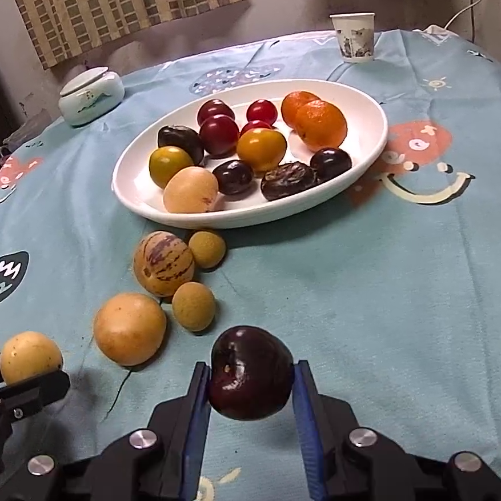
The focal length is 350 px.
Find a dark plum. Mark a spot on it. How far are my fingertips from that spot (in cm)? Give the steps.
Where the fingertips would meet: at (257, 380), depth ≈ 12.9 cm
Dark plum: at (251, 373), depth ≈ 11.6 cm
Forward = object depth − fingertip depth = 11.6 − 12.9 = -1.3 cm
Right of the fingertips ≈ -0.2 cm
Down from the fingertips ≈ -0.6 cm
Straight-line distance = √(forward² + right² + down²) = √((-1.3)² + (-0.2)² + (-0.6)²) = 1.4 cm
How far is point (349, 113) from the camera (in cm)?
31.1
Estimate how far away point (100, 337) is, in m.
0.188
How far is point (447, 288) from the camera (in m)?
0.182
